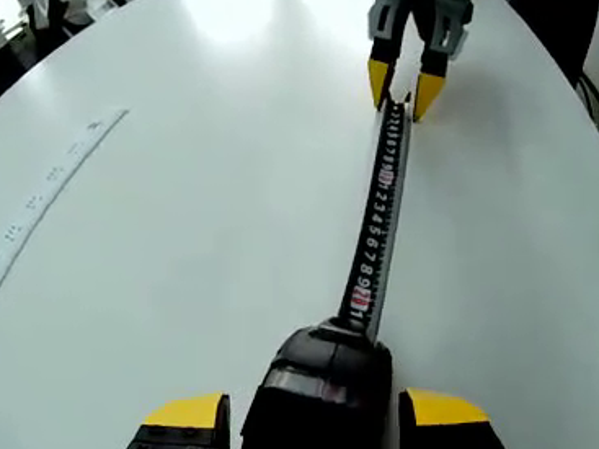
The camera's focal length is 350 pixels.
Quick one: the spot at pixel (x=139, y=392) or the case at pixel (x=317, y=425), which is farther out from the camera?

The spot at pixel (x=139, y=392).

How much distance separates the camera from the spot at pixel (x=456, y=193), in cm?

24.6cm.

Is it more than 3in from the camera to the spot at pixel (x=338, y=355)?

Yes.

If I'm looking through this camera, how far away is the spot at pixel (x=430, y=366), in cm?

17.3cm.

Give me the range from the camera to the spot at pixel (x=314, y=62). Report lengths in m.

0.397m.

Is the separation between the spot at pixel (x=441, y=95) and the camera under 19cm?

No.

